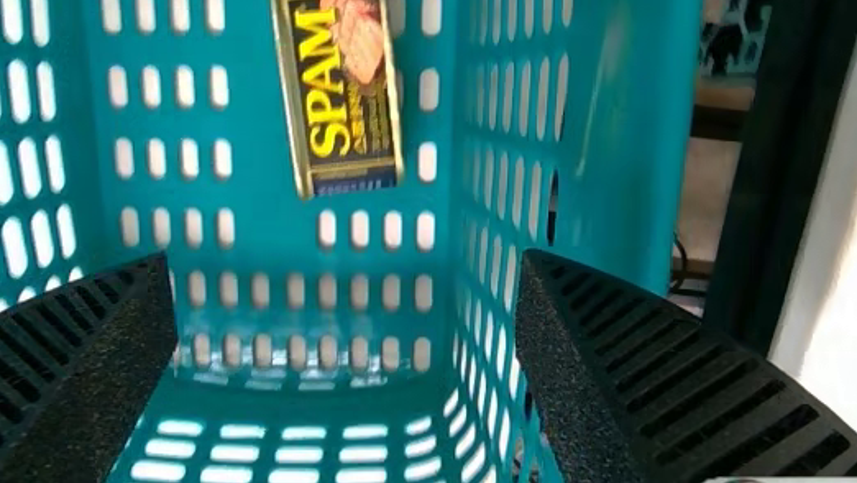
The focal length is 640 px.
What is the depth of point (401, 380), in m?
0.31
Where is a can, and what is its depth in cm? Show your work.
Pixel: (330, 22)
Endpoints: (285, 92), (394, 78)
Size in pixels = sqrt((394 - 285)^2 + (92 - 78)^2) = 110 px
Real size: about 4.2 cm
Depth = focal length * real size / size in pixels = 640 * 4.2 / 110 = 24.4 cm
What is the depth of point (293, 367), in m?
0.31
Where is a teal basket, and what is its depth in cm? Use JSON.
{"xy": [312, 449], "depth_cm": 28.9}
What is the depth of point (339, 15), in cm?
23.7
